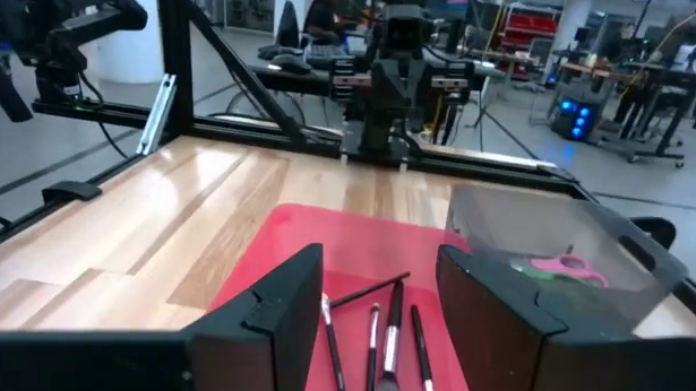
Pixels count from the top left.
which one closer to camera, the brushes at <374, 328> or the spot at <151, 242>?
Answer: brushes at <374, 328>
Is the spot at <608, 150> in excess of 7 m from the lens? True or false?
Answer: false
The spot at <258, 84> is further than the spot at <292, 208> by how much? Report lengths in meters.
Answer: 0.271
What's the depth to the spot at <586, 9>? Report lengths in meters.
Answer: 4.625
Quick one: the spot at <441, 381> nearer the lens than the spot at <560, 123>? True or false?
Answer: true
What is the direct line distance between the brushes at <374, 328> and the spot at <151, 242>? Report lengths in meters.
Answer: 0.251
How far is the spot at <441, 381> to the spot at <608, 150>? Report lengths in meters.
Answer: 5.247
